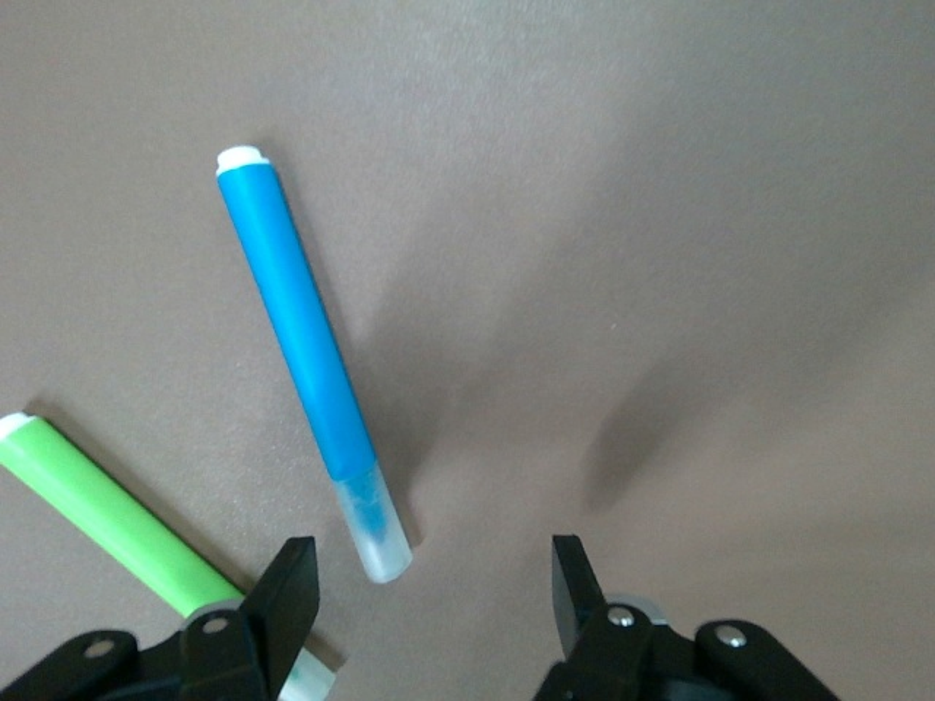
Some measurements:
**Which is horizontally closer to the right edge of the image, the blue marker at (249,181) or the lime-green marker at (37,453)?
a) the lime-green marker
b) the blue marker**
b) the blue marker

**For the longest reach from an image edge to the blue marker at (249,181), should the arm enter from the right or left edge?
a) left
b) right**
b) right

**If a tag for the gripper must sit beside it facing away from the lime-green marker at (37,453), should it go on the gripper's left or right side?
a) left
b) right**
b) right

